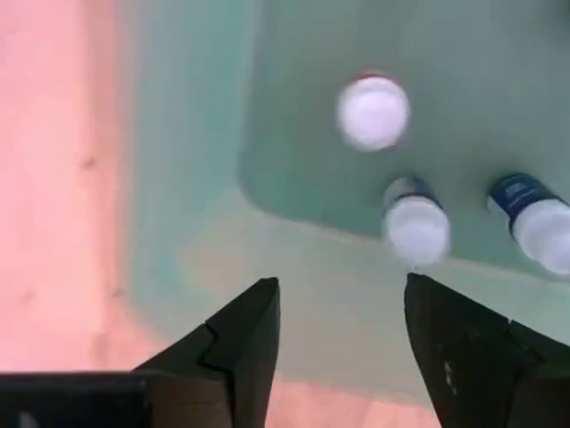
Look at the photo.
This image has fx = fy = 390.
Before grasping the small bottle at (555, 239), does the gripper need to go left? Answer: Nope.
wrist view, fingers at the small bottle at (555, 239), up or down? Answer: Shift up.
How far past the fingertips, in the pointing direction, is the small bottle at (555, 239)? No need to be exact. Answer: Roughly 7 millimetres.
